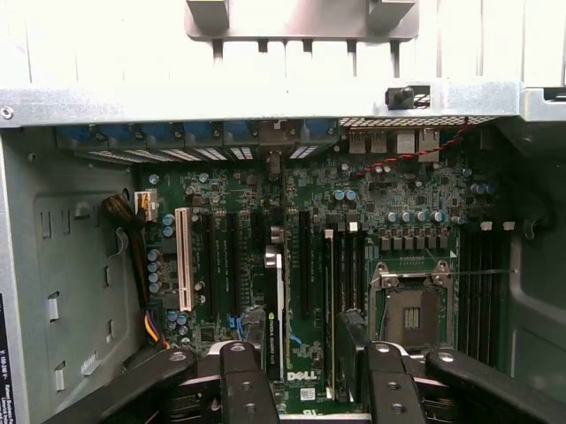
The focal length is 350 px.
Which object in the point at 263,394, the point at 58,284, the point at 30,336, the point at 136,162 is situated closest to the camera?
the point at 263,394

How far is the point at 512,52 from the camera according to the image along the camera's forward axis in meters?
0.316

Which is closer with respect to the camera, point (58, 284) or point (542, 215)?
point (58, 284)

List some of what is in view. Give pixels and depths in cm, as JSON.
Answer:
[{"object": "gpu", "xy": [276, 317], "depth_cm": 23.0}, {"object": "empty CPU socket", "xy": [411, 310], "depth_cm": 31.1}]

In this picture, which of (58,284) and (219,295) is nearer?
(58,284)

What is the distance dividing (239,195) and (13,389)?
0.624ft

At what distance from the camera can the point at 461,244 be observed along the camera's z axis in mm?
309

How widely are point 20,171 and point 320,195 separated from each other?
0.209m

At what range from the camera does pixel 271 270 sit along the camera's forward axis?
233 mm

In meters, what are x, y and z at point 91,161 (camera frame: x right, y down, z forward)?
(-0.122, -0.035, 0.221)

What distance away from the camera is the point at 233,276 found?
0.300 metres

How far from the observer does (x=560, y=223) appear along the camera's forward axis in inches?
10.39

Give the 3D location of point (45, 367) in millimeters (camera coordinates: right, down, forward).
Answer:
(-117, 75, 170)

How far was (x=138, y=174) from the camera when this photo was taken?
29.6cm

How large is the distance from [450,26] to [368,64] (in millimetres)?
84

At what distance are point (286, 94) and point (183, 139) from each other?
0.068 meters

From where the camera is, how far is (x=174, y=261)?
0.978ft

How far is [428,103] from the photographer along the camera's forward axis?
15.0 centimetres
